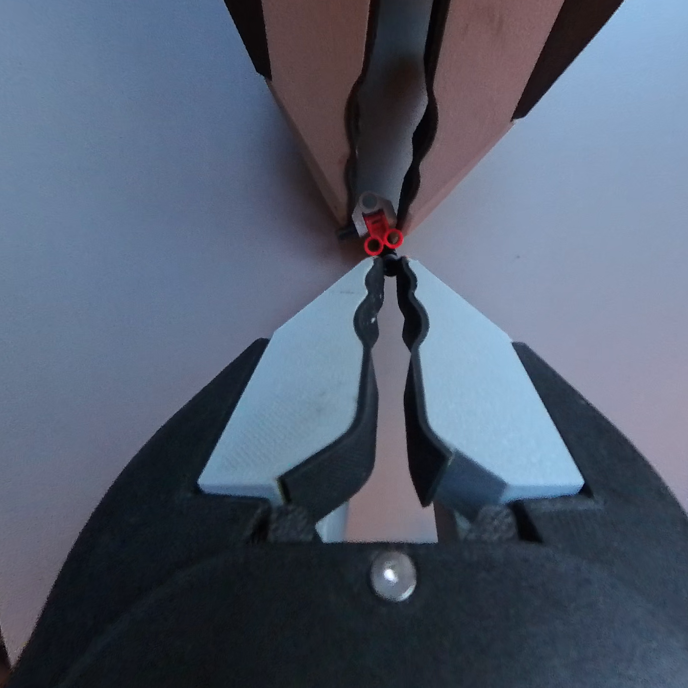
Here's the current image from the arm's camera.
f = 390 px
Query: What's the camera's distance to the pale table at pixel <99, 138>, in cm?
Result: 15.4 centimeters.
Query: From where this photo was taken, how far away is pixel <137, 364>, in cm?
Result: 18.6 centimeters.
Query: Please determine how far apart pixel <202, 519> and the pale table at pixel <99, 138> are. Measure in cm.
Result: 15.4 centimeters.
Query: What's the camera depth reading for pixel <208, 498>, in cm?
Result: 6.9 centimeters.
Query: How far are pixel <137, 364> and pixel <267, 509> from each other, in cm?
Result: 14.2 centimeters.
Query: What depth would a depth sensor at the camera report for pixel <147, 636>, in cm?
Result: 5.1 centimeters.
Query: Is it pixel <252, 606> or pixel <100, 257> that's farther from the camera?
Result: Pixel <100, 257>.
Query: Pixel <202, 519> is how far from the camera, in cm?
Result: 6.6 centimeters.
